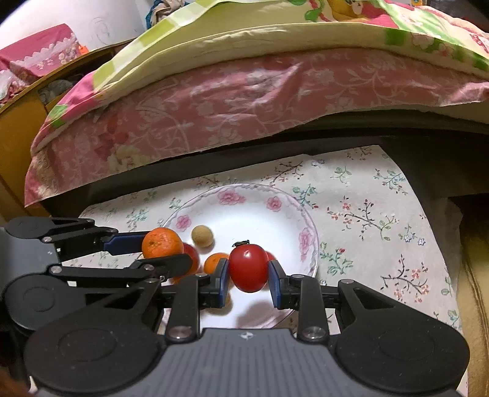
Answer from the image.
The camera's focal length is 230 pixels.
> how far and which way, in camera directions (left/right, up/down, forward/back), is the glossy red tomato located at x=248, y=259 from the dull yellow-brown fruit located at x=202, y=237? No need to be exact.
Right: 5 centimeters, down: 0 centimeters, back: 11 centimeters
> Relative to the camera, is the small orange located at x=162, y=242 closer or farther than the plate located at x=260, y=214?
Closer
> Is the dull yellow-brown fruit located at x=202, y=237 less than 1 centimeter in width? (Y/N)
N
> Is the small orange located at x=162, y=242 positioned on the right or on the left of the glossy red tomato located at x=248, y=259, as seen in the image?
Left
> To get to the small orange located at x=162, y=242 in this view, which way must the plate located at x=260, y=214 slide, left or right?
Left
